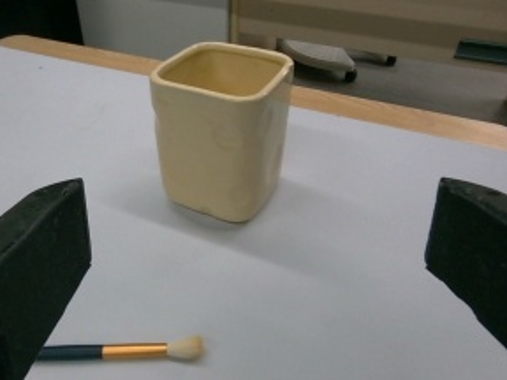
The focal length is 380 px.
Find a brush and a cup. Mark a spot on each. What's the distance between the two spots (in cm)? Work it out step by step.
Brush: at (122, 349), depth ≈ 20.6 cm
Cup: at (222, 132), depth ≈ 23.4 cm
Offset across the image ≈ 13.2 cm
Depth offset = 23.4 - 20.6 = 2.8 cm
Distance = √(offset across the image² + depth offset²) = √(13.2² + 2.8²) = 13.5 cm
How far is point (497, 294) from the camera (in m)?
0.076
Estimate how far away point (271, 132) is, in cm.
25.5
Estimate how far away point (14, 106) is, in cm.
43.7
